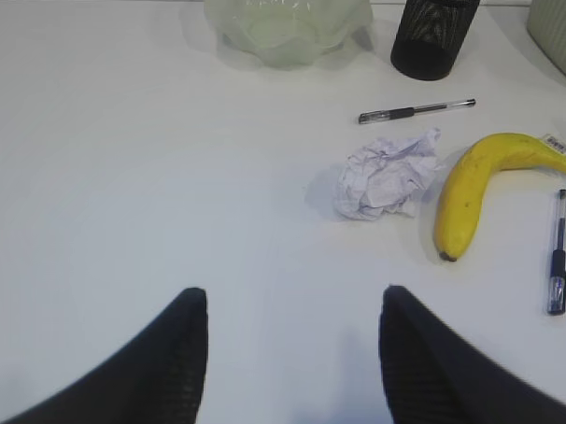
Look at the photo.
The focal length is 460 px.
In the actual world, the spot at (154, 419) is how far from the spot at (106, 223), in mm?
Somewhere around 355mm.
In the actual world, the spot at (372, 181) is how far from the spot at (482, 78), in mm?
Somewhere around 280mm.
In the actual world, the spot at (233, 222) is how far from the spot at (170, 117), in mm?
Somewhere around 159mm.
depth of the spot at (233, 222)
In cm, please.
The camera is 41.8cm from the spot at (233, 222).
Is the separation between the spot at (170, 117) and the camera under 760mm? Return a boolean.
True
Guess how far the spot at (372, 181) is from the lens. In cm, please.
About 41.4cm from the camera.
